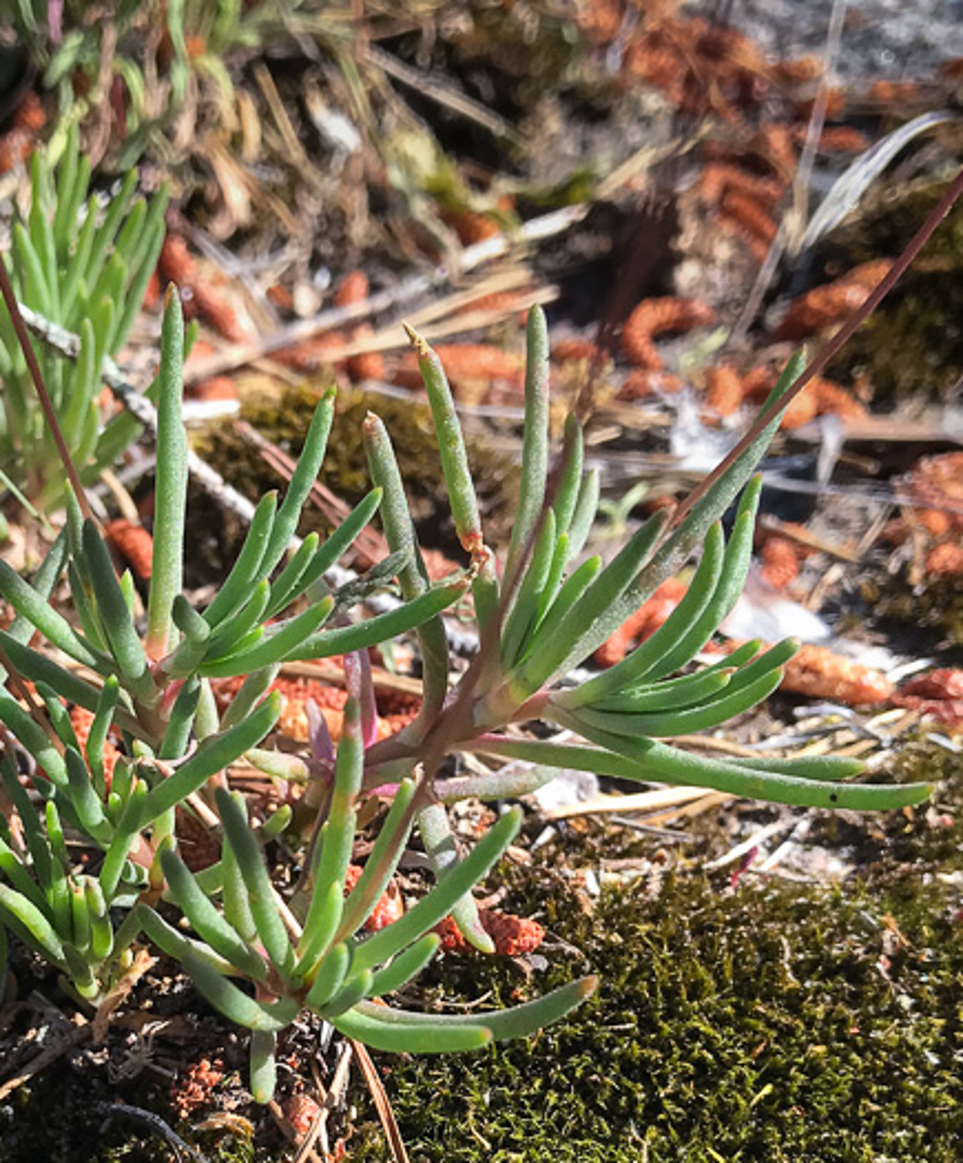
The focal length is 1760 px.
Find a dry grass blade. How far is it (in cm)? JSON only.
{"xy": [629, 803], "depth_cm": 17.8}
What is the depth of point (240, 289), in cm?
25.5
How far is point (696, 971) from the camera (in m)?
0.159
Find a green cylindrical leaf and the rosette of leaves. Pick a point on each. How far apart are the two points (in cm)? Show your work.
Green cylindrical leaf: at (167, 484), depth: about 14.8 cm
Rosette of leaves: at (578, 619), depth: about 13.9 cm
Offset across the image: about 3.6 cm
Depth offset = 14.8 - 13.9 = 0.9 cm
Distance = sqrt(offset across the image^2 + depth offset^2) = sqrt(3.6^2 + 0.9^2) = 3.7 cm
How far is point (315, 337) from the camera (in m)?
0.251
